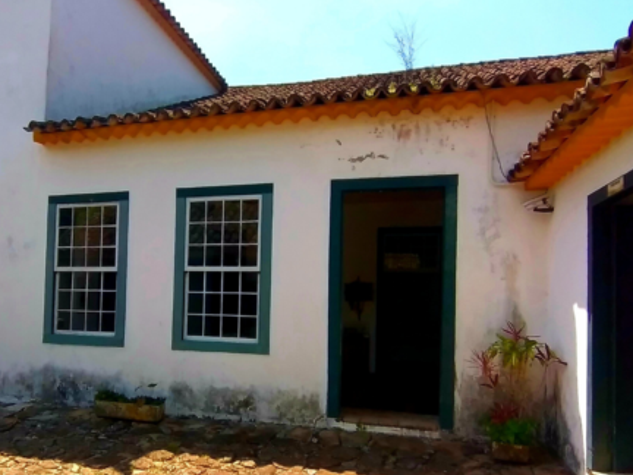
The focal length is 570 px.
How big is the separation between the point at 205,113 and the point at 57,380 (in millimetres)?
3764

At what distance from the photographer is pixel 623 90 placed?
351 centimetres

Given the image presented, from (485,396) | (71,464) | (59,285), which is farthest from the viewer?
(59,285)

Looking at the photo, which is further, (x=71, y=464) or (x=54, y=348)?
(x=54, y=348)

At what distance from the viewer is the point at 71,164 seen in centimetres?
699

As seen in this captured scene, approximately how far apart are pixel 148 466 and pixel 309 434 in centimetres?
174

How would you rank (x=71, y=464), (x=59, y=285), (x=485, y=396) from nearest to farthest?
1. (x=71, y=464)
2. (x=485, y=396)
3. (x=59, y=285)

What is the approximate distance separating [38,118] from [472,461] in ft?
21.0

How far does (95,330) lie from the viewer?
6824mm

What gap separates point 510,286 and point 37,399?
5629 millimetres

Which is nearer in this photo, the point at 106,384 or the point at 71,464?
the point at 71,464

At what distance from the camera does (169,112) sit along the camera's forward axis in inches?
256

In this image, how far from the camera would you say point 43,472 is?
4.45 m

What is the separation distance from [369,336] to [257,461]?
502 centimetres

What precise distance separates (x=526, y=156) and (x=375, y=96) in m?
1.60

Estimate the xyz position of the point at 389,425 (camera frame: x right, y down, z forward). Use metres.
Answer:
(0.71, 1.94, 6.00)

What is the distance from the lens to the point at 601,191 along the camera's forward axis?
4547mm

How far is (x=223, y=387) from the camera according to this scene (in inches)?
249

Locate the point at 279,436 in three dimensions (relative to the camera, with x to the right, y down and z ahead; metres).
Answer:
(-0.39, 2.01, 5.74)

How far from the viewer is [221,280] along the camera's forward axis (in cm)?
655

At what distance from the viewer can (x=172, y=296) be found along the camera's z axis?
6.54 m

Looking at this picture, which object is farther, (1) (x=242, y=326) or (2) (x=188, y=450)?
(1) (x=242, y=326)

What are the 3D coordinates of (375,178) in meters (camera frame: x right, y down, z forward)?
(0.59, -0.62, 6.23)
